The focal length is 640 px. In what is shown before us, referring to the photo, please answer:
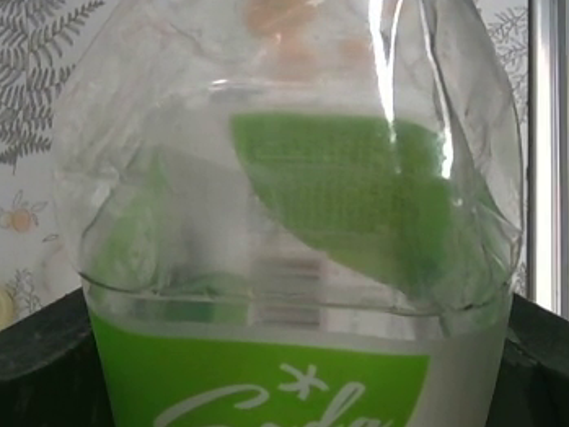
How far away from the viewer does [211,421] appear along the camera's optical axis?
79 mm

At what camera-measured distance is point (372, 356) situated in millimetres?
75

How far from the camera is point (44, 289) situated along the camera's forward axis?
1.222ft

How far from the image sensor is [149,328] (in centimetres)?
7.9

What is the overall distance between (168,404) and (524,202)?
30.7 cm

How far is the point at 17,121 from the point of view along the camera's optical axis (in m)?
0.388

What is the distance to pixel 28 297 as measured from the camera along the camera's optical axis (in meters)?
0.373

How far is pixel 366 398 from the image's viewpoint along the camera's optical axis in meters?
0.076

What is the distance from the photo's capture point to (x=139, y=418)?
0.083 metres

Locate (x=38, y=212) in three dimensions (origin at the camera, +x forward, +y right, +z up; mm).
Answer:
(379, -145, 1)

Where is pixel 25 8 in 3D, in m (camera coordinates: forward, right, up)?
(0.398, -0.165, 0.130)

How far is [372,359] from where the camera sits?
7.5 cm

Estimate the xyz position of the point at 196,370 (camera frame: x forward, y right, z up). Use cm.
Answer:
(7.8, -1.0, -1.9)
